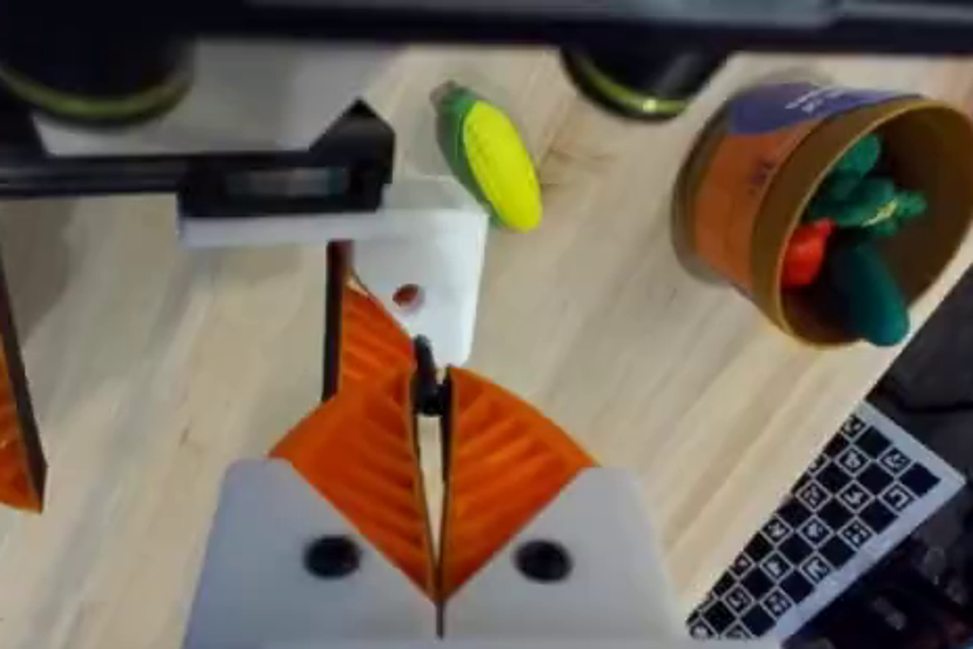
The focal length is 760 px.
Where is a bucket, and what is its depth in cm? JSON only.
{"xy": [723, 178], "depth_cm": 42.9}
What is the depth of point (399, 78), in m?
0.373
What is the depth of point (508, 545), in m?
0.150
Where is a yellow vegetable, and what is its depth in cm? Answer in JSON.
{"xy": [487, 155], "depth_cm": 38.0}
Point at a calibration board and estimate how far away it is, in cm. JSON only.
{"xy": [827, 520], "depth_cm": 155.1}
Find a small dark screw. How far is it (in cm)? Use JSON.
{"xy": [424, 391], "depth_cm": 18.8}
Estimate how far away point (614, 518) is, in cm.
15.6
